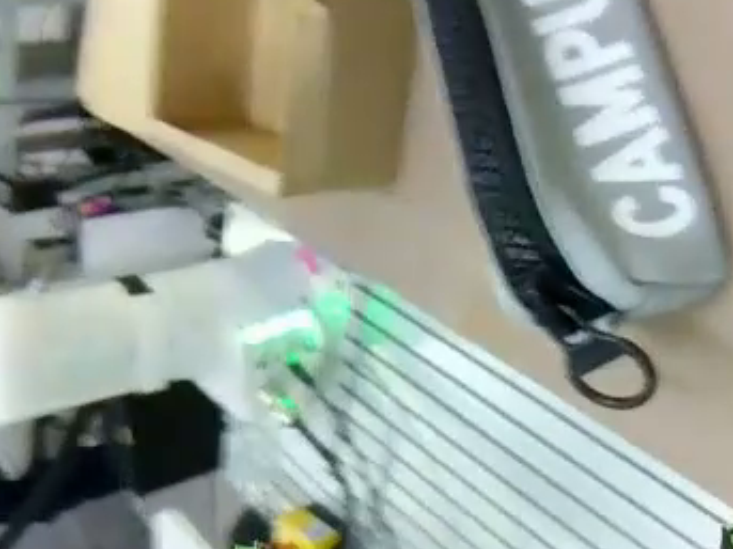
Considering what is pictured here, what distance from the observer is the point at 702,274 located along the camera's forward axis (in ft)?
0.990

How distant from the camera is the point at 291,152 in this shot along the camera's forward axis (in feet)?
1.406

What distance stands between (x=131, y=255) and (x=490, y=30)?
2.388m

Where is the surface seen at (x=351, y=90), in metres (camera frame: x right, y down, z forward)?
(-0.010, -0.105, 0.436)

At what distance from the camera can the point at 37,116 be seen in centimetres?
218.4

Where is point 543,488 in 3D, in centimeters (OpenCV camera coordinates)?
(14.3, 17.3, 60.4)

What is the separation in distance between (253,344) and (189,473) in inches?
70.73

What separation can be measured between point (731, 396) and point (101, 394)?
1.855ft

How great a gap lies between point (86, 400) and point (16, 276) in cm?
197.3

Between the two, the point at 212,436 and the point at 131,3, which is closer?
the point at 131,3

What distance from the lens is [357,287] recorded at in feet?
2.477

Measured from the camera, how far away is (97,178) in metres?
2.342

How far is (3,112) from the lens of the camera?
2082 millimetres

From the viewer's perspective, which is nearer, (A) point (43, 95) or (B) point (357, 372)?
(B) point (357, 372)

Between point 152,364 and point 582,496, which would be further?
point 152,364

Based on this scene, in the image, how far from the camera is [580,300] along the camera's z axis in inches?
11.63

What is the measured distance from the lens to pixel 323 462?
2.811 ft
